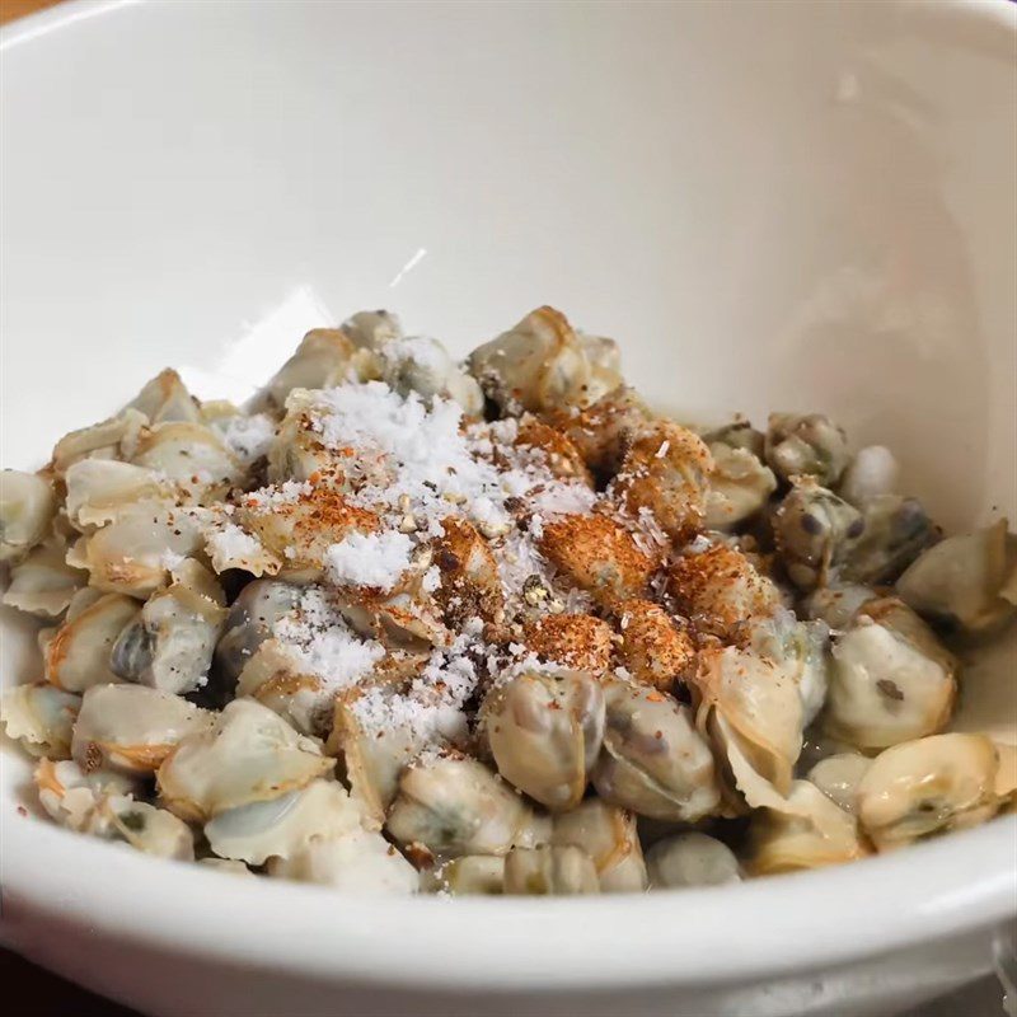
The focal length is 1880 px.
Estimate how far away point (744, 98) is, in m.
0.404
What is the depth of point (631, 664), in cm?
31.4
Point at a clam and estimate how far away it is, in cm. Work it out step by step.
Position in the image: (238, 763)
Endpoints: (158, 786), (315, 741)
Span in the image = √((315 - 158)² + (786 - 741)²) = 163 px
True span ≈ 2.5 cm
Distance from the camera = focal length × true span / span in the image = 1880 × 2.5 / 163 = 28.8 cm
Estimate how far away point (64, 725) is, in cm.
31.1
